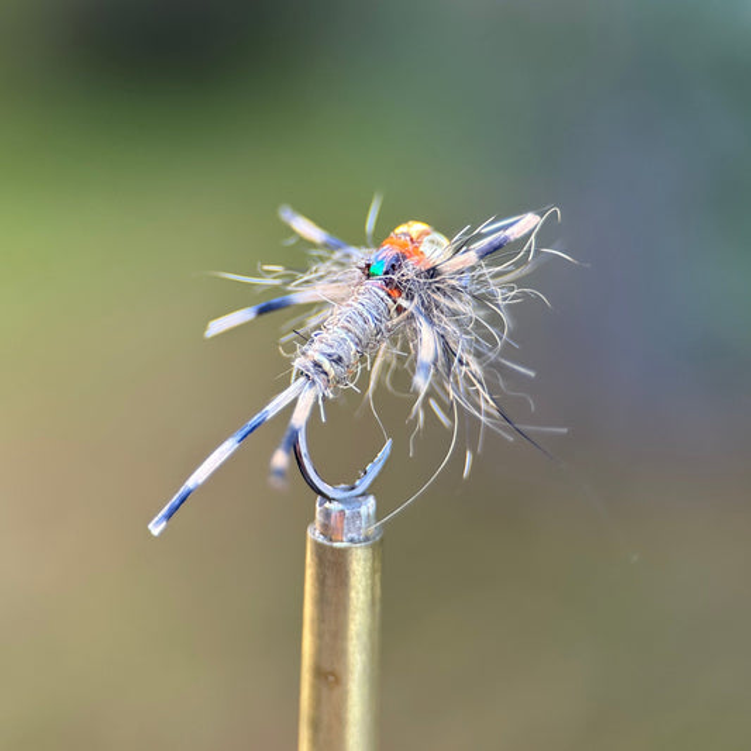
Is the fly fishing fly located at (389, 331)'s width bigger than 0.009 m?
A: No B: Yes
B
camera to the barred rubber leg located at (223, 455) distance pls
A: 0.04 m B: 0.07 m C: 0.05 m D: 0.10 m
C
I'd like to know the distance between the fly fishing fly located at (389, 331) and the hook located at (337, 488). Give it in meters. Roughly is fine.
0.01 m
